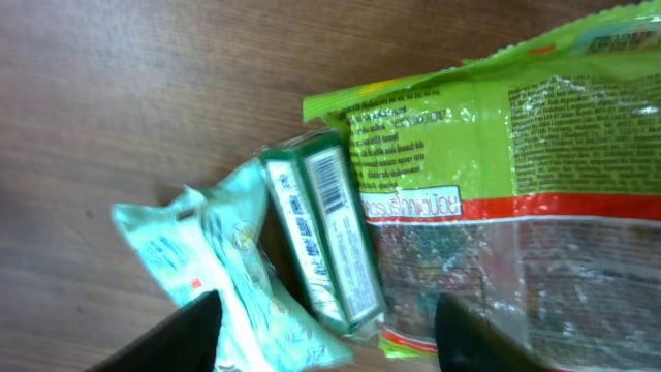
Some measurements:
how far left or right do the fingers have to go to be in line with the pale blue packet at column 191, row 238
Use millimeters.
61 mm to the left

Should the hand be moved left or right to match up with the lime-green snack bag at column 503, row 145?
right

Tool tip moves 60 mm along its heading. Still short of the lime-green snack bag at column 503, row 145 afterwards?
no

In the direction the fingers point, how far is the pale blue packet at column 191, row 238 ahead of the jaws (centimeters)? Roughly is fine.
5 cm

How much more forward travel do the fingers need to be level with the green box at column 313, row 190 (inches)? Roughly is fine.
2 in

